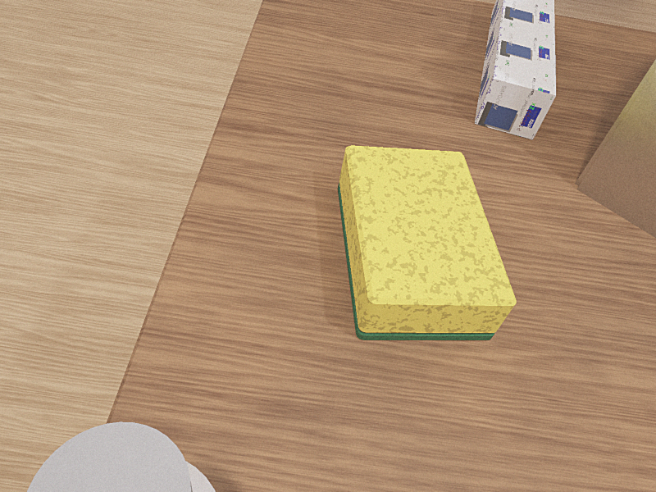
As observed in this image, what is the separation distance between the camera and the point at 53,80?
1441mm

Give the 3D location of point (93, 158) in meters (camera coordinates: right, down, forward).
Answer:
(-0.549, -0.205, 1.272)

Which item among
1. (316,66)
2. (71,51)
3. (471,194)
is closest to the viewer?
(471,194)

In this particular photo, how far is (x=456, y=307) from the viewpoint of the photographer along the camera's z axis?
245 millimetres

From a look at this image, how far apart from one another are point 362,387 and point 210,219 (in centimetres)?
12.4

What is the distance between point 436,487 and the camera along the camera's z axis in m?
0.221

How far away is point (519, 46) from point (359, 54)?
4.76 inches

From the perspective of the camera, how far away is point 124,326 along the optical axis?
99.9cm

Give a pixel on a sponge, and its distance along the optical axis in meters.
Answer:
(419, 248), 0.260 meters

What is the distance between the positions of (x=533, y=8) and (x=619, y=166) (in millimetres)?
183

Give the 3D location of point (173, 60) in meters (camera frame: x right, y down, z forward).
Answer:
(-0.450, -0.540, 1.578)

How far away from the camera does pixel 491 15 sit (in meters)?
0.510

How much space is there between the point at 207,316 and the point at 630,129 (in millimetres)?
262

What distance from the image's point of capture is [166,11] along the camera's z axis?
1754 millimetres

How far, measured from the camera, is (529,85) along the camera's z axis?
0.363 m

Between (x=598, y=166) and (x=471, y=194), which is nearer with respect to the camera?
(x=471, y=194)

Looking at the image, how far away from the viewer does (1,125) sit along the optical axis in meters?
1.303

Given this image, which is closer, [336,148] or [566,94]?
[336,148]
